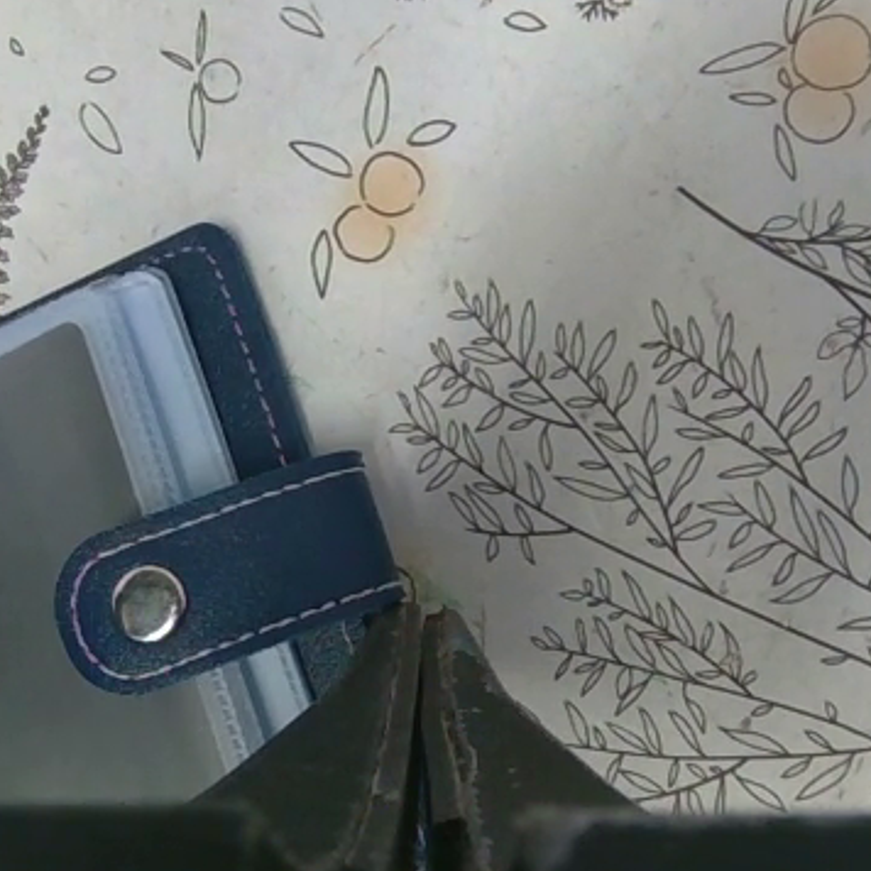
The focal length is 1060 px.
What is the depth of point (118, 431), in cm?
14.8
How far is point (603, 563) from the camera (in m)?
0.147
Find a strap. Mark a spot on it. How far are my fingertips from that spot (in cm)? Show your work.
Where the fingertips would meet: pixel (422, 634), depth ≈ 14.9 cm
Strap: pixel (270, 551), depth ≈ 13.8 cm
Forward = object depth − fingertip depth = 13.8 − 14.9 = -1.1 cm
Right of the fingertips ≈ -2.0 cm
Down from the fingertips ≈ -1.2 cm
Distance = √(forward² + right² + down²) = √((-1.1)² + (-2.0)² + (-1.2)²) = 2.6 cm
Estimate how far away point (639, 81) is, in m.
0.142
